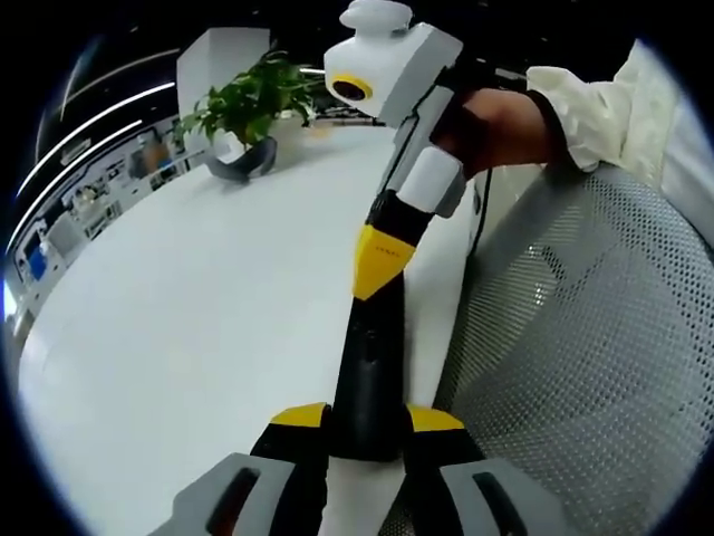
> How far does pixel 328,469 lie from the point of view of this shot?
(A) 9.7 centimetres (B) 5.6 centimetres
A
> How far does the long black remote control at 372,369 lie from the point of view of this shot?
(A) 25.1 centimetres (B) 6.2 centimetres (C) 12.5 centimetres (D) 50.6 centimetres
C
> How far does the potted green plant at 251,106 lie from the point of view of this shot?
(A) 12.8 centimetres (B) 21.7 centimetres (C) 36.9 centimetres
C
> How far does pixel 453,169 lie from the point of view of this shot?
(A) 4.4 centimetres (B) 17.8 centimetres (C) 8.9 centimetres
C
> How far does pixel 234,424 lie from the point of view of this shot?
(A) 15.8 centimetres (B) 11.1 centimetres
B
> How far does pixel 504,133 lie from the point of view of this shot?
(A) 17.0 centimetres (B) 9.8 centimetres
B
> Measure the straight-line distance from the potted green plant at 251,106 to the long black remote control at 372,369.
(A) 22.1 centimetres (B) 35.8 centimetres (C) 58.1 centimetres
C
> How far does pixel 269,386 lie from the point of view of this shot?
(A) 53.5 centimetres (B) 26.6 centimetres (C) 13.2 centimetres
C
